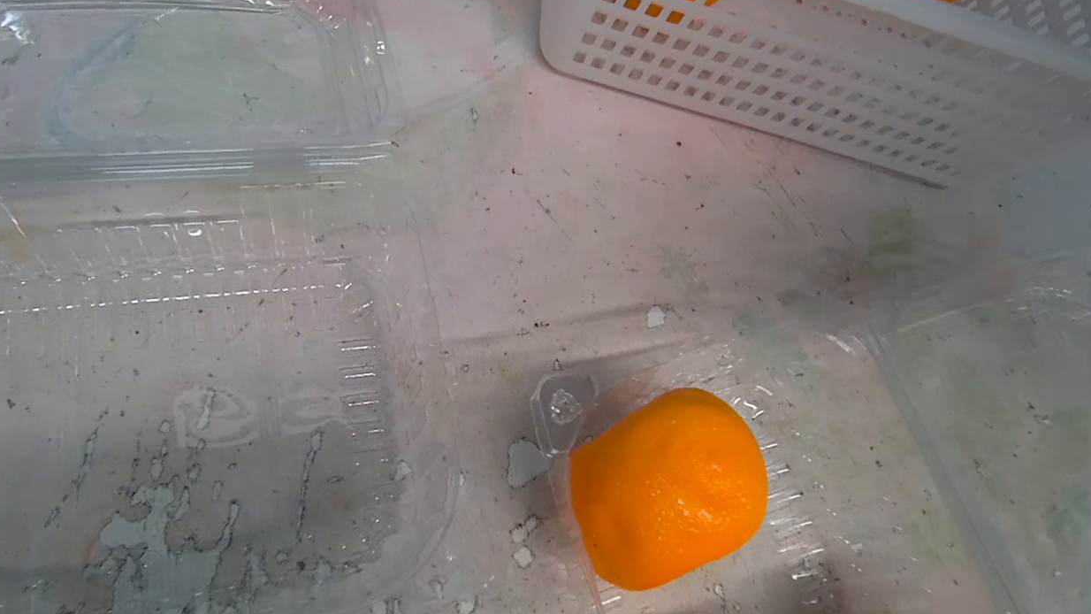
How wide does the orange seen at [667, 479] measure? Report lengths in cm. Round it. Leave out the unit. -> 7
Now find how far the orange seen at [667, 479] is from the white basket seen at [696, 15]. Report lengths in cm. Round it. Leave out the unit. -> 21
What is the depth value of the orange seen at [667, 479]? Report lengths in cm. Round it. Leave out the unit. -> 20
